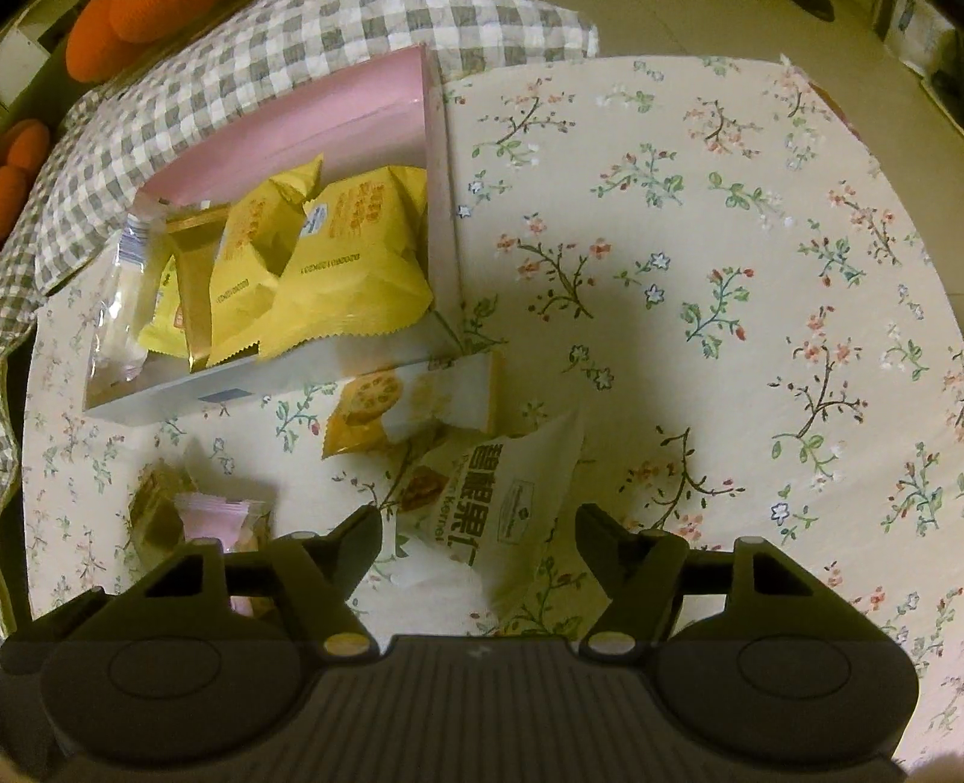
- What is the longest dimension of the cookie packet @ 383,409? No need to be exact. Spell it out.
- seven centimetres
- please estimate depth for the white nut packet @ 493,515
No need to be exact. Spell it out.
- twelve centimetres
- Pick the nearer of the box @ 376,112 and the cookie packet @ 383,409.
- the cookie packet
